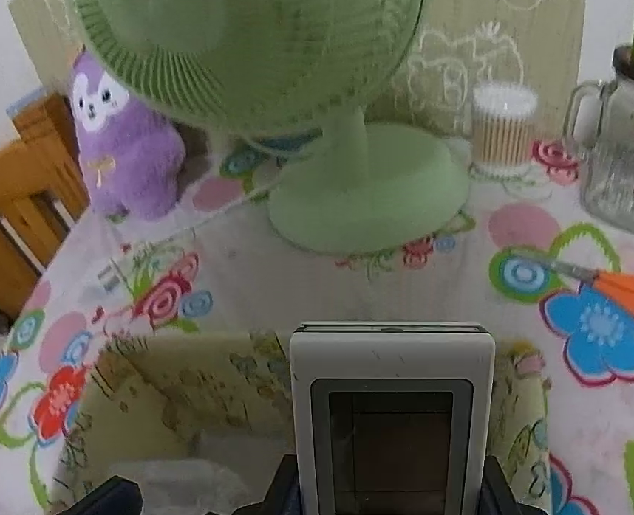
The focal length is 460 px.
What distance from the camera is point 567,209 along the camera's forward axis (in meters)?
0.336

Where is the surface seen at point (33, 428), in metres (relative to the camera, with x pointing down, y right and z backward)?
(0.123, -0.242, -0.306)

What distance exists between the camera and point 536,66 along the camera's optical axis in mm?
372

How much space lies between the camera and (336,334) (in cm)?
9.5

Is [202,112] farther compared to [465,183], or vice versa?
[465,183]

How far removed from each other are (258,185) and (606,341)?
338mm

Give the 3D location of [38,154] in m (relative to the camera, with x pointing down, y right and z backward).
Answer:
(-0.152, -0.366, -0.507)

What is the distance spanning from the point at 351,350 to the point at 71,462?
154mm

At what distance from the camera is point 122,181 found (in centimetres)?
42.6

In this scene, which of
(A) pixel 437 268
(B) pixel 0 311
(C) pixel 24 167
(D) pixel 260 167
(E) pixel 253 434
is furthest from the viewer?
(B) pixel 0 311

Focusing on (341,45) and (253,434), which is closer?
(341,45)

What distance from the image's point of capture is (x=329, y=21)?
190mm

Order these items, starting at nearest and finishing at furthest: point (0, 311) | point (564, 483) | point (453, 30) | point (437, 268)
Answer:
point (564, 483), point (437, 268), point (453, 30), point (0, 311)

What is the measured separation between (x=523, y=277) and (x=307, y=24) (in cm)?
21.9

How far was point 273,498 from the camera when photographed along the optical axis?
0.092 m

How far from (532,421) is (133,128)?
1.358 feet

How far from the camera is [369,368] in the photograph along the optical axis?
0.302 feet

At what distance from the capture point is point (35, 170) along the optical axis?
0.530 m

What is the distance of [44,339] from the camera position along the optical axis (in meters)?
0.376

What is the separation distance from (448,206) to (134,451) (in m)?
0.284

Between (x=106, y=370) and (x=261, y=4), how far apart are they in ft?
0.596

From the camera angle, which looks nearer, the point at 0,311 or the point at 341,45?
the point at 341,45

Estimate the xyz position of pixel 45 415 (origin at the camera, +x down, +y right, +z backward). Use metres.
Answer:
(0.114, -0.231, -0.313)
